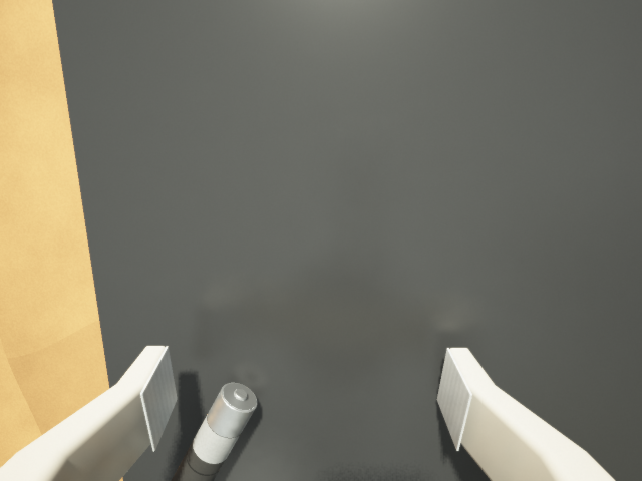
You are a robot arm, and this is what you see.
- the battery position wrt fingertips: Left 3.2cm / down 2.2cm / back 0.5cm.
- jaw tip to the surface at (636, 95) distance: 13.4cm.
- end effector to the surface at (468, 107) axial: 2.5cm.
